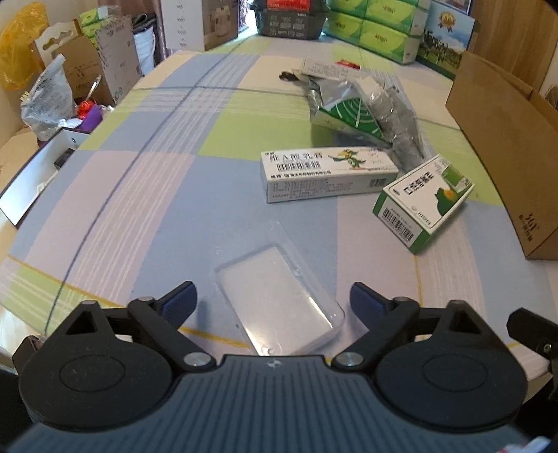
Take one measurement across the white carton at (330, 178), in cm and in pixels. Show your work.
Physical size: about 4.5 cm
Edge pixels: (327, 147), (332, 196)
Size in the image = sqrt((332 - 327)^2 + (196 - 147)^2) = 49 px
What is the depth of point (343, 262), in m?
0.191
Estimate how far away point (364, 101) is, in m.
0.269
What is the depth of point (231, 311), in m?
0.165
